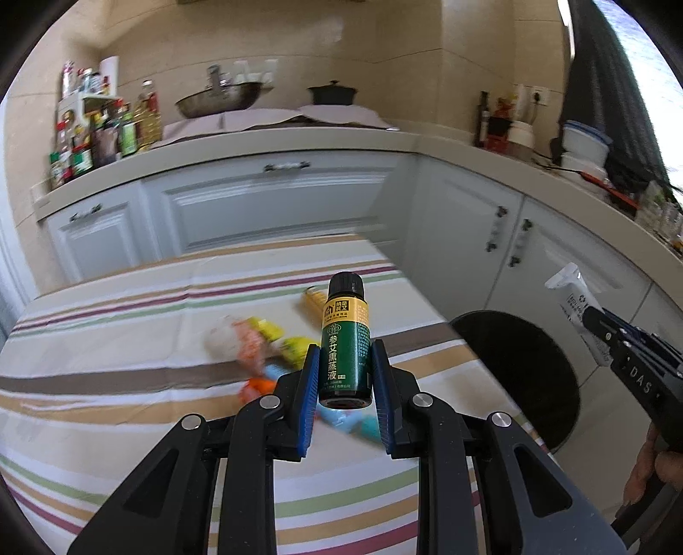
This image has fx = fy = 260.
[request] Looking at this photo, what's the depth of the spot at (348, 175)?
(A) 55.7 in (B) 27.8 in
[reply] B
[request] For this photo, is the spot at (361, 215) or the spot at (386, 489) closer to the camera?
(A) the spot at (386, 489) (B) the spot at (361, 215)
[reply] A
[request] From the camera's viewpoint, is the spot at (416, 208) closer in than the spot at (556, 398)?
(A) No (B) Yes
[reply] A
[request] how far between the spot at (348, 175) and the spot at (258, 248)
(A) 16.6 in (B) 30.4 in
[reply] A
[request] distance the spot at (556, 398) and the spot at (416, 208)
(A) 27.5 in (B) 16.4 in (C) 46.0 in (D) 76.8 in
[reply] A
